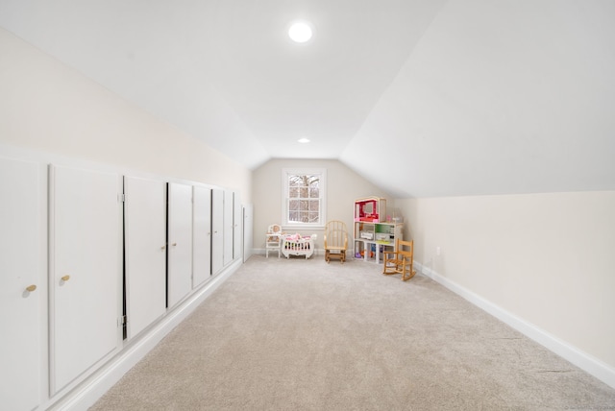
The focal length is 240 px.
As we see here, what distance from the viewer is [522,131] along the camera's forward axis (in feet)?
5.50

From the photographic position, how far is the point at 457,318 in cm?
253

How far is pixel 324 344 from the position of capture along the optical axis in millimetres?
2049

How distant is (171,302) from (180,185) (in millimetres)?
1127

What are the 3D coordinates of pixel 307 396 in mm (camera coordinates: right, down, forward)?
(-3, 1203, 1493)

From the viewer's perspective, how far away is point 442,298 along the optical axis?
3.07 m

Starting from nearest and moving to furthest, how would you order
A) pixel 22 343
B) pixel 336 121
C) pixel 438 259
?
1. pixel 22 343
2. pixel 336 121
3. pixel 438 259

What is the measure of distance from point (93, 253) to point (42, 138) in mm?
679

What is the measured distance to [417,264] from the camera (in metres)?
4.42

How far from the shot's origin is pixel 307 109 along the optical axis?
2.70 meters

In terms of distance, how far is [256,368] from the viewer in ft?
5.71

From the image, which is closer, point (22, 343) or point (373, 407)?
point (22, 343)

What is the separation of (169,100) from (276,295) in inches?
98.1

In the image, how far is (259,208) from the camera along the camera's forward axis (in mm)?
5820

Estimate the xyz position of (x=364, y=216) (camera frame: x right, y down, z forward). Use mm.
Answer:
(1295, 250, 5363)

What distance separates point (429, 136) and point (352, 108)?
2.83 ft

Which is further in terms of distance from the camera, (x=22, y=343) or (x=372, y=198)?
(x=372, y=198)

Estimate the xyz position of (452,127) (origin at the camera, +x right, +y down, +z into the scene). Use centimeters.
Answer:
(128, -69, 209)

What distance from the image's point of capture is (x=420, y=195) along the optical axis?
4.24 metres

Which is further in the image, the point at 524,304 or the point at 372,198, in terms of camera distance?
the point at 372,198

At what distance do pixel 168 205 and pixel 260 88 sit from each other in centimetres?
138

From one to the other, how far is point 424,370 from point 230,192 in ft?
11.0

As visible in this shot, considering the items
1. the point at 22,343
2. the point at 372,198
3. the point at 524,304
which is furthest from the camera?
the point at 372,198
